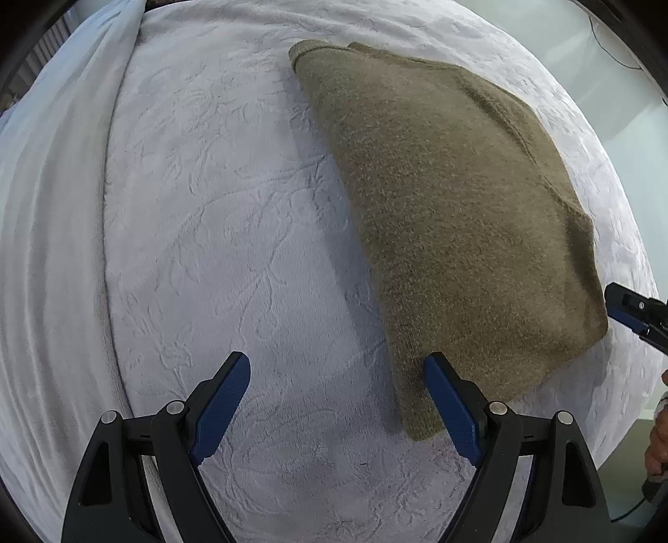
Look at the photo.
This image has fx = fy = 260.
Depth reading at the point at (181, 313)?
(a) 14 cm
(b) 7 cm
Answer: a
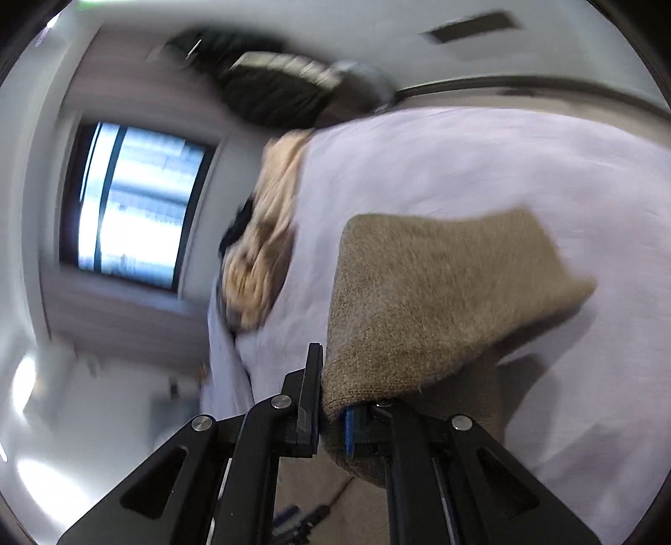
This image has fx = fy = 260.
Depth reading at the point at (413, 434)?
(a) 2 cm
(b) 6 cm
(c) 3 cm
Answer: b
